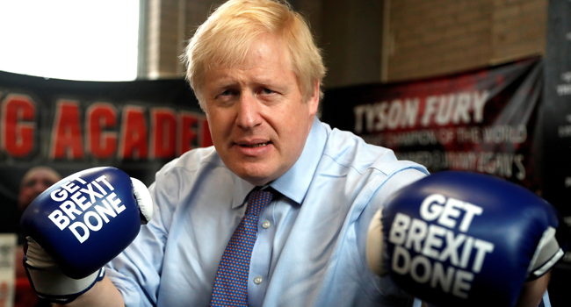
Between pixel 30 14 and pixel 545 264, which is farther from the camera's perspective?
pixel 30 14

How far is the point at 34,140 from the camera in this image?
2.44 metres

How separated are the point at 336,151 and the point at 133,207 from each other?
0.56 metres

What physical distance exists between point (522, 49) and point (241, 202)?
2554 millimetres

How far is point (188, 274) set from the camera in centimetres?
126

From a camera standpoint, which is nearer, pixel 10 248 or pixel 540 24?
pixel 10 248

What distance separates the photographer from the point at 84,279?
1069 millimetres

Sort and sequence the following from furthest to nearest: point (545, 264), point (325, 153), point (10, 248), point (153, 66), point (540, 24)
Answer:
1. point (153, 66)
2. point (540, 24)
3. point (10, 248)
4. point (325, 153)
5. point (545, 264)

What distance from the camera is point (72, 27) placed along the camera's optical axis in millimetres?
3641

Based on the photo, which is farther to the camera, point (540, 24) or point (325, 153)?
point (540, 24)

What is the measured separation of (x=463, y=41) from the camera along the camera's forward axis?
3607 millimetres

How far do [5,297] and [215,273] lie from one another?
1.54 meters

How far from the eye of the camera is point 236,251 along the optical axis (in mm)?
1196

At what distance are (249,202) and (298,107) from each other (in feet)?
0.92

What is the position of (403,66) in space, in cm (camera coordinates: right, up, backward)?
(101, 75, -411)

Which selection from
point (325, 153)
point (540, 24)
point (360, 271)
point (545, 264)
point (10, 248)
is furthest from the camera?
point (540, 24)

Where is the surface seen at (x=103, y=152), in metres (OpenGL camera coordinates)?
(-1.02, 0.01, -2.69)

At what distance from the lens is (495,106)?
2553 millimetres

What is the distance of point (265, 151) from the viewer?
119cm

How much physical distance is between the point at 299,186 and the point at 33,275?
2.09 feet

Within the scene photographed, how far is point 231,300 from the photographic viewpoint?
1142mm

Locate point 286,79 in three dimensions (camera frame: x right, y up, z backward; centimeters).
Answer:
(0, 18, -119)

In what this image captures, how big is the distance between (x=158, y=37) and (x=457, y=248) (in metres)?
3.64
